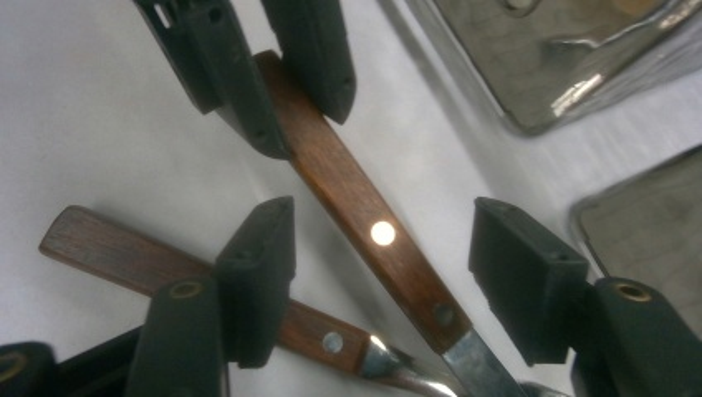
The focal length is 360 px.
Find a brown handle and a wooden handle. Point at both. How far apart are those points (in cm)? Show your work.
Brown handle: pixel (86, 242), depth ≈ 10.2 cm
Wooden handle: pixel (325, 164), depth ≈ 9.9 cm
Offset across the image ≈ 7.2 cm
Depth offset = 10.2 - 9.9 = 0.3 cm
Straight-line distance = sqrt(offset across the image^2 + depth offset^2) = sqrt(7.2^2 + 0.3^2) = 7.2 cm
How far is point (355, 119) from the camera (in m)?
0.141
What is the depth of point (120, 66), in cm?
13.3
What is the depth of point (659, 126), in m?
0.165
